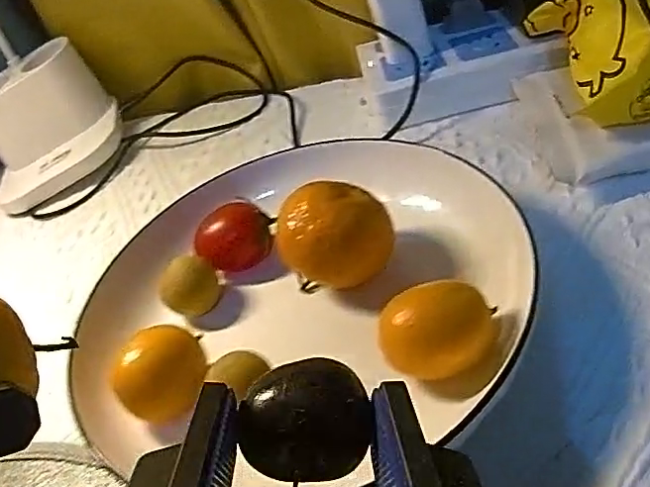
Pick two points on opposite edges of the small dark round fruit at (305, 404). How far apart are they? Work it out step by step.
True span ≈ 2.4 cm
Opposite edges: (305, 359), (305, 480)
Apparent span = 480 - 359 = 121 px
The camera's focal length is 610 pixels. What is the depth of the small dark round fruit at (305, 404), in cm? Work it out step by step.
Distance from the camera = focal length · true span / apparent span = 610 · 2.4 / 121 = 12.1 cm
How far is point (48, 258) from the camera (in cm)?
33.7
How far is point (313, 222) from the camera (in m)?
0.22
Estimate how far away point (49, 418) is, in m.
0.24
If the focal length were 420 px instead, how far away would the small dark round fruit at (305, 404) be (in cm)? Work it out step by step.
Distance from the camera = focal length · true span / apparent span = 420 · 2.4 / 121 = 8.3 cm
